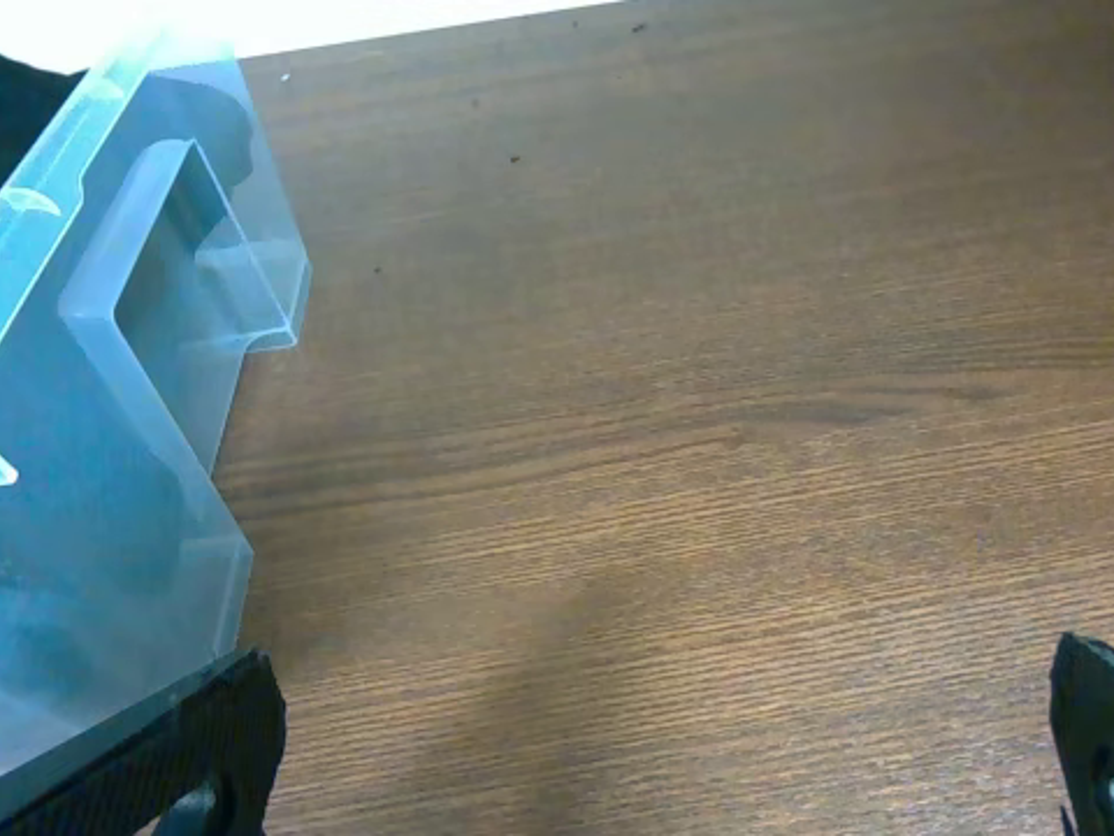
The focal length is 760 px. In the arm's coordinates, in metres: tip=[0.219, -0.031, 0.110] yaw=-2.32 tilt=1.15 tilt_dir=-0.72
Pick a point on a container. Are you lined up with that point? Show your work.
Container: at (124, 275)
Where the gripper would land if lowered vertically: below the image
Gap right in the image ≈ -0.137 m
Gap up in the image ≈ 0.120 m
Image right, in the arm's axes = (cos(yaw), sin(yaw)) = (cos(-2.32), sin(-2.32)) = (-0.681, -0.732)
Image up, in the arm's axes = (-sin(yaw), cos(yaw)) = (0.732, -0.681)
Move = gap right * image right + gap up * image up = -0.137 * (-0.681, -0.732) + 0.120 * (0.732, -0.681) = (0.181, 0.019) m
Target = tip + move = (0.219, -0.031) + (0.181, 0.019) = (0.400, -0.012) m
Length of the move = sqrt(0.181^2 + 0.019^2) = 0.182 m
Lined up (within 0.02 m)? 0.182 >= 0.02, so no
